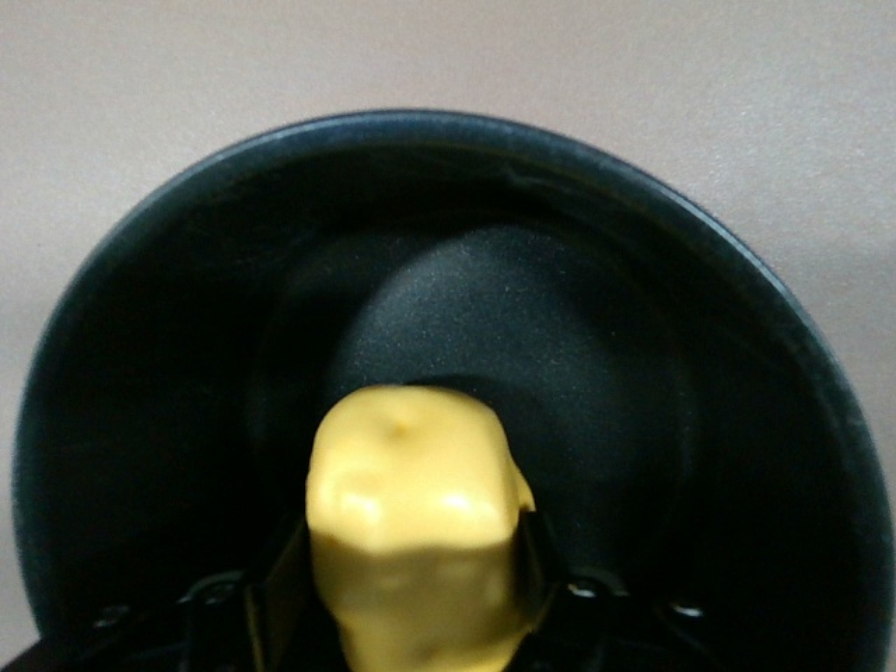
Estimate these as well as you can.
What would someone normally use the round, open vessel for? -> It would normally be used to hold things, such as food or small items.
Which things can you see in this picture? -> A yellow lumpy object, a dark round container, dark gripper fingers and a pale surface.
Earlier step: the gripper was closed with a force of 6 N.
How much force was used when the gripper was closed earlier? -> The gripper was closed with a force of 6 N.
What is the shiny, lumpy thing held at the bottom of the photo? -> It looks like a smooth yellow object with rounded bumps, perhaps a toy or a piece of fake food, but I can't tell exactly which.
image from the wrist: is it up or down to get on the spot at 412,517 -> up
